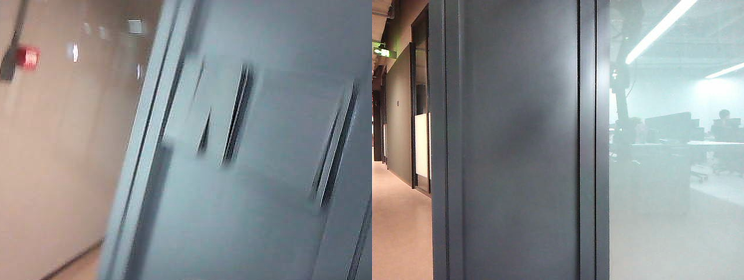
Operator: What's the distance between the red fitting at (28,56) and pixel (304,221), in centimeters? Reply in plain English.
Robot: My estimate is 146.0 centimetres.
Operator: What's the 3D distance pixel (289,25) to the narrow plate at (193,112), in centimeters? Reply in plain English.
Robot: It's about 11.7 centimetres.
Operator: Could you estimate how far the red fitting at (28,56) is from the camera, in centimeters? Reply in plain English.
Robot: Approximately 159.6 centimetres.
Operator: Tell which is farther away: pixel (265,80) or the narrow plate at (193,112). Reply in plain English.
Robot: The narrow plate at (193,112), it's more distant.
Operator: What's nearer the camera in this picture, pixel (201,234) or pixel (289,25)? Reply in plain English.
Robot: That would be pixel (289,25).
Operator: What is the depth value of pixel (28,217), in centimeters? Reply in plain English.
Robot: Looks like 190.1 centimetres.
